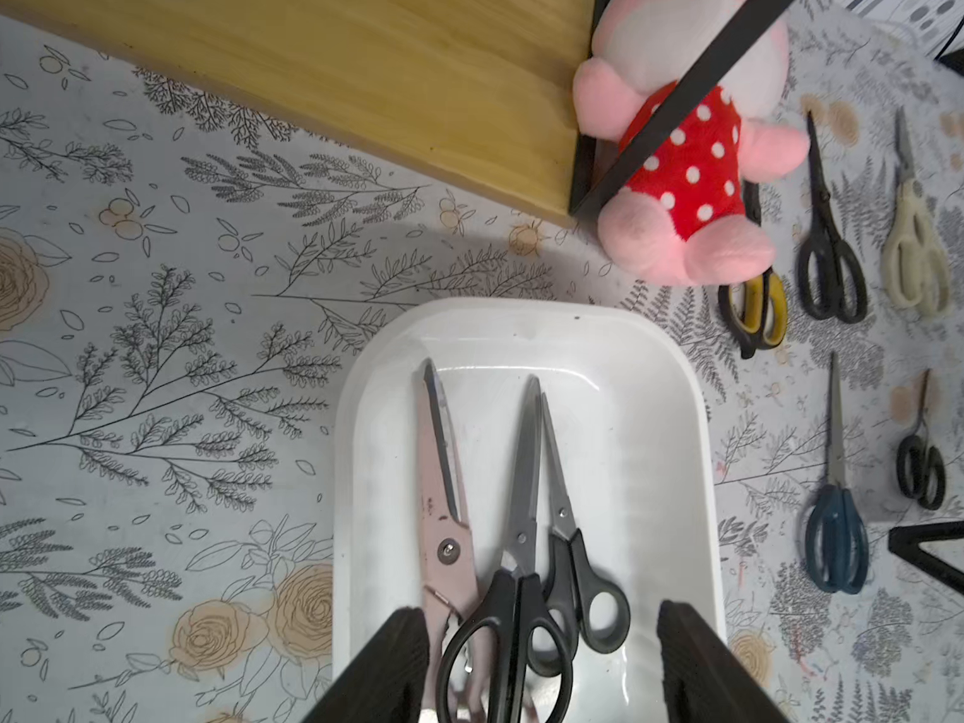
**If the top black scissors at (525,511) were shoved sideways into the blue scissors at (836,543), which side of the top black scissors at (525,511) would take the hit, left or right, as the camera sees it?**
Right.

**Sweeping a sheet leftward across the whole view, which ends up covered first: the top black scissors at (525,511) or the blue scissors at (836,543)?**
The blue scissors.

